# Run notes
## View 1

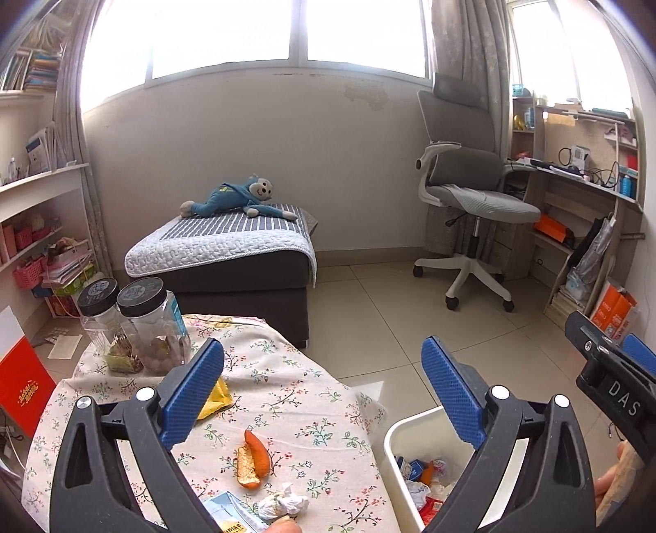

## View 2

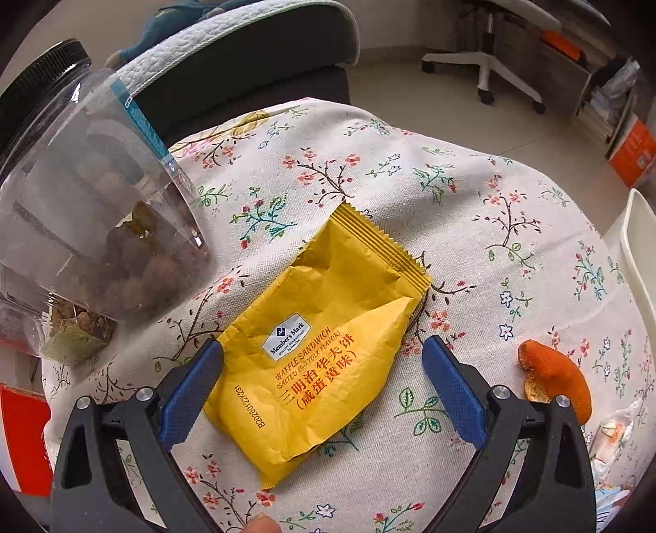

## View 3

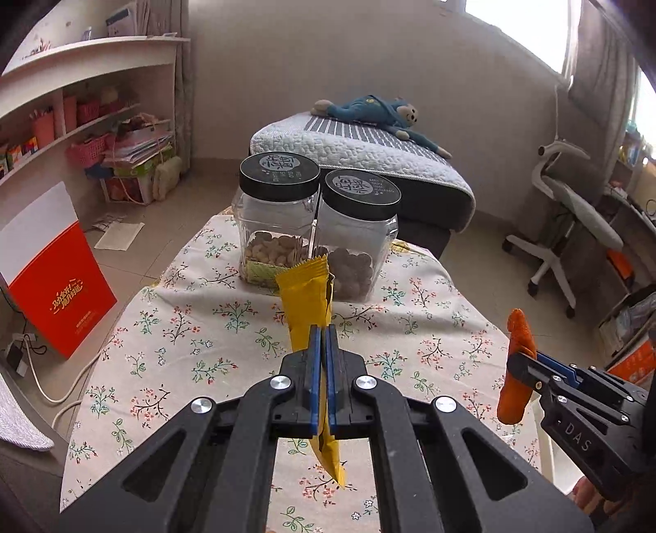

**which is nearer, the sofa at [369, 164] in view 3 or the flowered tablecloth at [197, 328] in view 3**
the flowered tablecloth

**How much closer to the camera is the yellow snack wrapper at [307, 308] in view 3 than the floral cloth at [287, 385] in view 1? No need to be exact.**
243mm

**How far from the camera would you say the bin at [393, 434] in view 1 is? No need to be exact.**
294mm

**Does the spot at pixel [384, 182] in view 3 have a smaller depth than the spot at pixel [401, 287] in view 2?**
no

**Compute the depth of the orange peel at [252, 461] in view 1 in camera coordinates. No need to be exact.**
249mm

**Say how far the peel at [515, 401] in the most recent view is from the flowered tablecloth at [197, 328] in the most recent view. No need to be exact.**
337mm

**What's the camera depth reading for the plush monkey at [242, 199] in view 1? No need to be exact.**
874mm

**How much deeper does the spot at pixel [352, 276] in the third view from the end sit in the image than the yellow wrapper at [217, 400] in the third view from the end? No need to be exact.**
948mm

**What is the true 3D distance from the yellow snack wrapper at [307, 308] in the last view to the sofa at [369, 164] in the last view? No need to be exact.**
467mm

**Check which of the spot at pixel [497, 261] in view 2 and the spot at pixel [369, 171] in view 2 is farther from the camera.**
the spot at pixel [369, 171] in view 2

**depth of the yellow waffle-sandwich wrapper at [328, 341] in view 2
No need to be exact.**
110mm

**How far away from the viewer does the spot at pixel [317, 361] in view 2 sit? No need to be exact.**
106mm

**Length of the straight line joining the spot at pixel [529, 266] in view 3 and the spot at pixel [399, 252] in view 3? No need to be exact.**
1143mm

